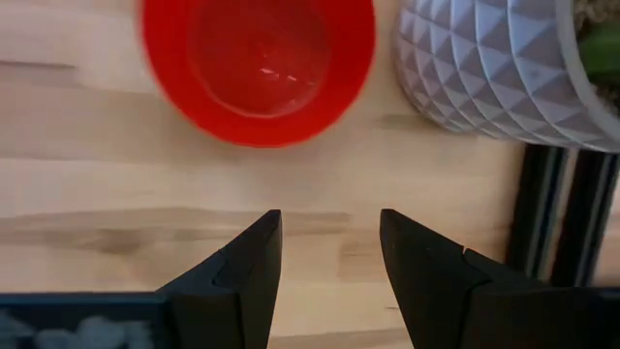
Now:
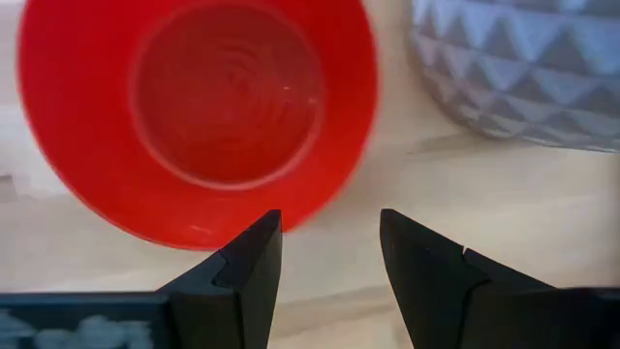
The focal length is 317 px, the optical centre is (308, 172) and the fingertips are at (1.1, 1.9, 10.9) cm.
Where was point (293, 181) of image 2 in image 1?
[285, 122]
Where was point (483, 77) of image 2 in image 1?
[436, 75]
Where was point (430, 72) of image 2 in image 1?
[403, 67]
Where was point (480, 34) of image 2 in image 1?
[438, 46]
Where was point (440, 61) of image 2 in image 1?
[410, 59]
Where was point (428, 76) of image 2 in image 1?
[401, 70]
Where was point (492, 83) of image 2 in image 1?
[441, 81]
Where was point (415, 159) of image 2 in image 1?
[377, 126]
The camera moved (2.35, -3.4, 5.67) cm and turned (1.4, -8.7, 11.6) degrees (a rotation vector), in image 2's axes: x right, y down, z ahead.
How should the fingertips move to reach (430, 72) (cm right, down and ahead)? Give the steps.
In image 1: (403, 67)
Lens distortion: small
Without the rotation = (403, 67) rotated by (-1.4, 8.7, -11.6) degrees = (433, 47)
Shift in y = 47 - 72 = -25 px
Pixels from centre = 47 - 172 = -125 px
Depth = (focal length * move down - pixels from centre * move ahead) / shift = (317 * (-3.4) - (-125) * 5.67) / (-25) = (-1077.8 - (-708.75)) / (-25) = -369.05 / (-25) = 14.8 cm
Right of the camera = (x - centre x) * depth / focal length = (430 - 308) * 14.8 / 317 = 5.7 cm
Down from the camera = (y - centre y) * depth / focal length = (72 - 172) * 14.8 / 317 = -4.7 cm
Offset = (right, down, depth) - fingertips = (5.7, -4.7, 14.8) - (1.1, 1.9, 10.9) = (4.6, -6.6, 3.9) cm
Between the fingers? no
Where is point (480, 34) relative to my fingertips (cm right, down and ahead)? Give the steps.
In image 1: (438, 46)
Lens distortion: small
Without the rotation = (438, 46) rotated by (-1.4, 8.7, -11.6) degrees = (466, 16)
Shift in y = 16 - 34 = -18 px
Pixels from centre = 16 - 172 = -156 px
Depth = (focal length * move down - pixels from centre * move ahead) / shift = (317 * (-3.4) - (-156) * 5.67) / (-18) = (-1077.8 - (-884.52)) / (-18) = -193.28 / (-18) = 10.7 cm
Right of the camera: about 5.9 cm
Down from the camera: about -4.8 cm
Offset = (right, down, depth) - fingertips = (5.9, -4.8, 10.7) - (1.1, 1.9, 10.9) = (4.8, -6.7, -0.2) cm
Between the fingers? no
